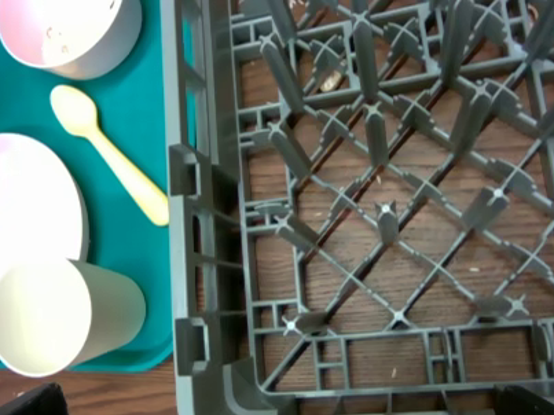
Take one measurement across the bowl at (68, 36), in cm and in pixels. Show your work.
Real size ≈ 10.6 cm
Opposite edges: (0, 39), (136, 39)
Size in pixels = 136 - 0 = 136 px
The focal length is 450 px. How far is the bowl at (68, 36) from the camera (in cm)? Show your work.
Distance = focal length × real size / size in pixels = 450 × 10.6 / 136 = 35.1 cm
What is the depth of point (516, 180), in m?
0.270
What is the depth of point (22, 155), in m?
0.378
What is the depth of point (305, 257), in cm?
31.6
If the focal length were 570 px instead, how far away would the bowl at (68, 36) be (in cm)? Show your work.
Distance = focal length × real size / size in pixels = 570 × 10.6 / 136 = 44.4 cm
